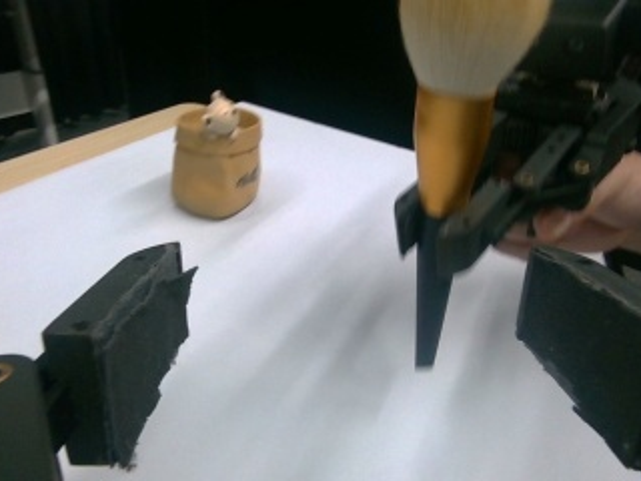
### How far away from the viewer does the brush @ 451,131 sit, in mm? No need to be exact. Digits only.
153

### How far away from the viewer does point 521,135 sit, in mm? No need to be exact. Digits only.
215

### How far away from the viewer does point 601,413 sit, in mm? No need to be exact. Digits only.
76

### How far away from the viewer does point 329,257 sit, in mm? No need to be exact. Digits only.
358

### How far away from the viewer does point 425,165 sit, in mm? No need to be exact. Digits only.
165

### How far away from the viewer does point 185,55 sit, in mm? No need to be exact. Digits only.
1436

